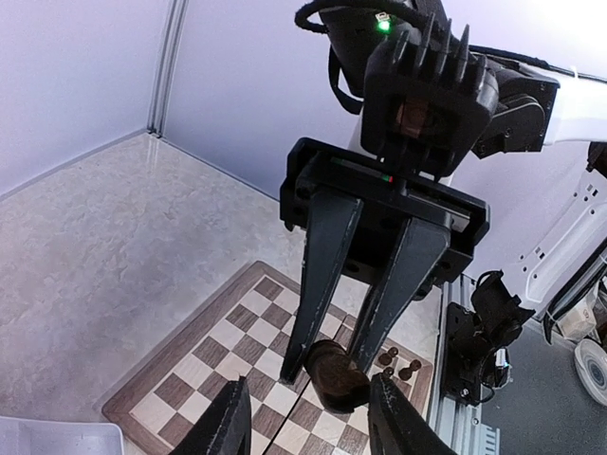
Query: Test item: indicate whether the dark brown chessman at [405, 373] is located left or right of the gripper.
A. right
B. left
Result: A.
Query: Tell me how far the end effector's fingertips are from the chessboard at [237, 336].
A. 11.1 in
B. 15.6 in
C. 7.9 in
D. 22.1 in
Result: A.
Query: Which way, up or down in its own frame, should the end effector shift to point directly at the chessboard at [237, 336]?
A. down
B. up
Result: A.
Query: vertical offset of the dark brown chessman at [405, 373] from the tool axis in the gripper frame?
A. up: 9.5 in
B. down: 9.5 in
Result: B.
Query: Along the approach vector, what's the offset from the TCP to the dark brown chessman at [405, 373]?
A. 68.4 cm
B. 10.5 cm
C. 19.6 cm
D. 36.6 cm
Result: C.
